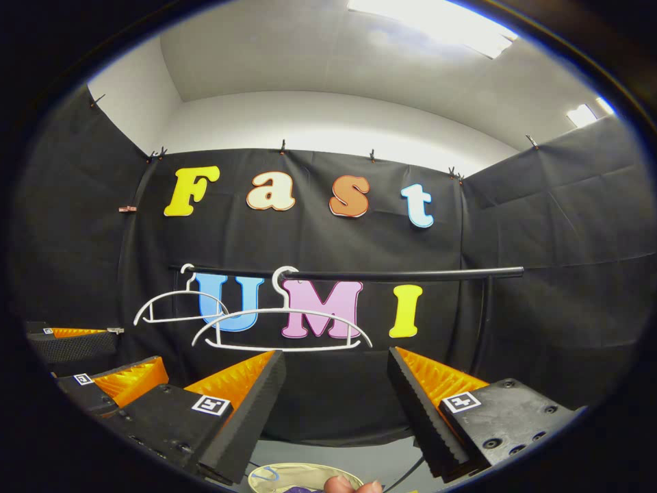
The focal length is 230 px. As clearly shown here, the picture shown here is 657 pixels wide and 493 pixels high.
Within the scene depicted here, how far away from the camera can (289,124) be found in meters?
1.576

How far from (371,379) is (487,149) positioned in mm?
2675

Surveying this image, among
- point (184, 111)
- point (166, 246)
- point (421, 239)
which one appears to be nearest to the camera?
point (166, 246)

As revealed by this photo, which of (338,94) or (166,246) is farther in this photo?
(338,94)

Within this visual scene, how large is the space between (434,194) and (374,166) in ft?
1.296

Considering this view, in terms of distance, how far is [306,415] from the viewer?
76.1 cm

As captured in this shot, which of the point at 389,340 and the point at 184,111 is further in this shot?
the point at 184,111

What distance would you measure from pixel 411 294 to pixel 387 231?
37.2 cm

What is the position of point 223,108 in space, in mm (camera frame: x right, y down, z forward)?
(-986, -1462, 1473)

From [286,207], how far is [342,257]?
36.8 cm

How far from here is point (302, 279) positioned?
1.290ft

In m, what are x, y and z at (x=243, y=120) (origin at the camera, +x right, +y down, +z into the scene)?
(-0.750, -1.247, 1.512)

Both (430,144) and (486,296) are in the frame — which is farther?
(430,144)

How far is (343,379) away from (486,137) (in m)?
3.017

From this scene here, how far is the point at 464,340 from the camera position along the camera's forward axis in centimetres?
90.9

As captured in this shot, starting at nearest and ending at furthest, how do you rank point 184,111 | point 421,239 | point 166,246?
point 166,246, point 421,239, point 184,111

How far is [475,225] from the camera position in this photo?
1.054m

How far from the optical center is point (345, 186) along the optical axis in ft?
3.482

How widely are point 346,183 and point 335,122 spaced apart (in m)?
1.034

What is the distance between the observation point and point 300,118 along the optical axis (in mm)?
1608

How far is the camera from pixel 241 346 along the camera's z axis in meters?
0.830

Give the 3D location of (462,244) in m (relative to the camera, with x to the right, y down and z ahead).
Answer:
(0.784, -0.016, 1.114)

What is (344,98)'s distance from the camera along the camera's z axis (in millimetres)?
1740
